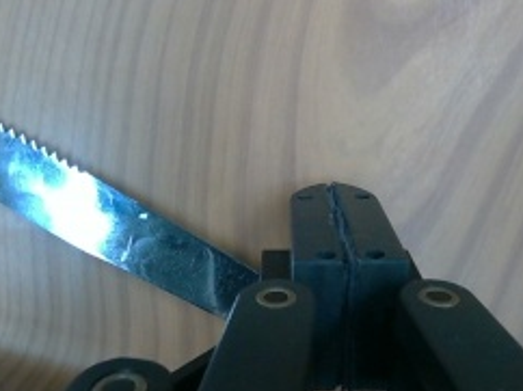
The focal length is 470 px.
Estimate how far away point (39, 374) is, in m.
0.104
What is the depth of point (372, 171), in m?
0.109
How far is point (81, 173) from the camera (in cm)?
10.2
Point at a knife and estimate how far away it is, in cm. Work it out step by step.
Position in the image: (42, 195)
Endpoints: (26, 216), (60, 159)
Apparent size = sqrt((60 - 26)^2 + (216 - 159)^2) = 66 px
Actual size: about 1.5 cm
Depth = focal length * actual size / apparent size = 470 * 1.5 / 66 = 10.7 cm
